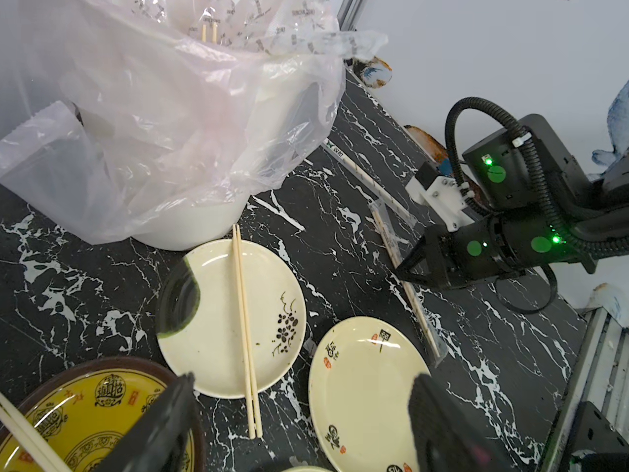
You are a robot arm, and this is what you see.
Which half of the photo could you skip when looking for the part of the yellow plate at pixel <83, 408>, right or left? Right
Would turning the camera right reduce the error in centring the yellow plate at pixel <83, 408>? No
